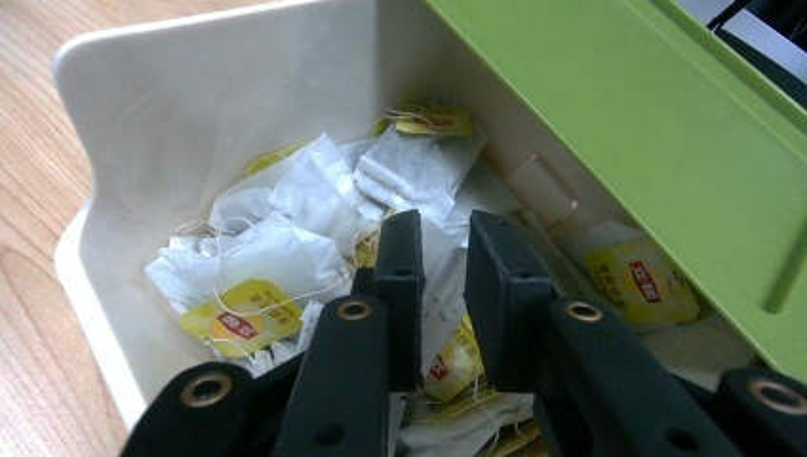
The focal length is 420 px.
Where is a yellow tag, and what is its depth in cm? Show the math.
Location: (242, 334)
Edge pixels: (204, 339), (286, 299)
Span in pixels = √((286 - 204)² + (339 - 299)²) = 91 px
True span ≈ 2.8 cm
Depth = focal length · true span / span in pixels = 420 · 2.8 / 91 = 12.9 cm
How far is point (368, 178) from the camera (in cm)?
14.7
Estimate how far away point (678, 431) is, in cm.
4.8
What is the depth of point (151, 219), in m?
0.14
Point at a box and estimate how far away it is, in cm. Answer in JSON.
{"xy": [615, 99], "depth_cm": 11.6}
